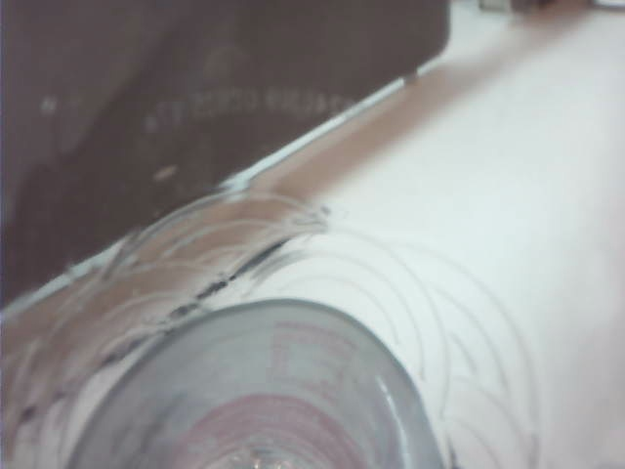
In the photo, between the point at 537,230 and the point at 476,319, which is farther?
the point at 537,230

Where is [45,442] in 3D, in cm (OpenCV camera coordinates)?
(-20.8, 15.6, 33.5)

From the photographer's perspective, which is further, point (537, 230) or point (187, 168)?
point (187, 168)

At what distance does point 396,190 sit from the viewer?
506 millimetres

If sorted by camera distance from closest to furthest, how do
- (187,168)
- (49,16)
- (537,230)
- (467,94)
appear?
(49,16) → (537,230) → (187,168) → (467,94)

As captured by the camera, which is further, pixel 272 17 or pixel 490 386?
pixel 272 17

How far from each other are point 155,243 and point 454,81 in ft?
1.671

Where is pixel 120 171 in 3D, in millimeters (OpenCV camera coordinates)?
(-202, -65, 450)

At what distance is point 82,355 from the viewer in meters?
0.398

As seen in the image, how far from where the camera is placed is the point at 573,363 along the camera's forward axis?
315 mm

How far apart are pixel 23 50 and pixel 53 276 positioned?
0.726 ft

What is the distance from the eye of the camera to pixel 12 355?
0.405 metres

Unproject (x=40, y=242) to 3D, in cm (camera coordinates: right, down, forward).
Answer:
(-27.2, 0.7, 43.2)

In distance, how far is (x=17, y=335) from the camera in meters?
0.417

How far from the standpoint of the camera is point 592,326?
0.335 m

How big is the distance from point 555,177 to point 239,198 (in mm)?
355

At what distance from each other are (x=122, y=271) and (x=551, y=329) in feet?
1.336

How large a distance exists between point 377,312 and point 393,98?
0.423 meters

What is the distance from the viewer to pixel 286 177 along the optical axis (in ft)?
1.843

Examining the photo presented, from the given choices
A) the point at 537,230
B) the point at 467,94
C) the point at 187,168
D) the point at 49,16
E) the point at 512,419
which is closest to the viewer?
the point at 512,419

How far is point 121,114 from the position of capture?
0.422 metres

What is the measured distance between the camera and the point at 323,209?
1.630 ft

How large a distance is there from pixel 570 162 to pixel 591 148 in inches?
1.58
